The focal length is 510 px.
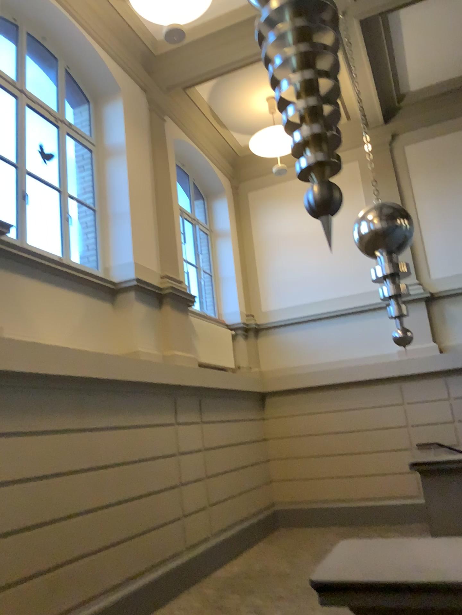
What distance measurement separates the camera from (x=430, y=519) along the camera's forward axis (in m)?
4.60

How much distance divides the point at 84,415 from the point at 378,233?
316cm

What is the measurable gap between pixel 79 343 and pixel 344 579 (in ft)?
12.5

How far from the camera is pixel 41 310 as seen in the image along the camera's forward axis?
4.43 metres

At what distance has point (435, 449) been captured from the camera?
4.67m

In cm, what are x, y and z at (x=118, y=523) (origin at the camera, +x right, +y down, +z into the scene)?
(-91, 182, 418)

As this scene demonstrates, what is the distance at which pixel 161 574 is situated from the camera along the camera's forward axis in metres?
4.59

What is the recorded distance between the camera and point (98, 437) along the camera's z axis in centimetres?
416

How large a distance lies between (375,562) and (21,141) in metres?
4.46

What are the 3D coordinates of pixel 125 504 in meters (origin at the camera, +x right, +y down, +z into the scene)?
(-0.88, 1.71, 4.31)

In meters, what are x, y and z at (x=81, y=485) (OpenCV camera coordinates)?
(-1.12, 1.39, 3.87)

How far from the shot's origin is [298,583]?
4.41 meters

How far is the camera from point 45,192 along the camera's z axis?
4930 millimetres

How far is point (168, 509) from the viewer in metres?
4.87

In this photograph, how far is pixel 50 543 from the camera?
348 centimetres

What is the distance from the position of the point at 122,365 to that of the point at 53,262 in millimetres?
1125
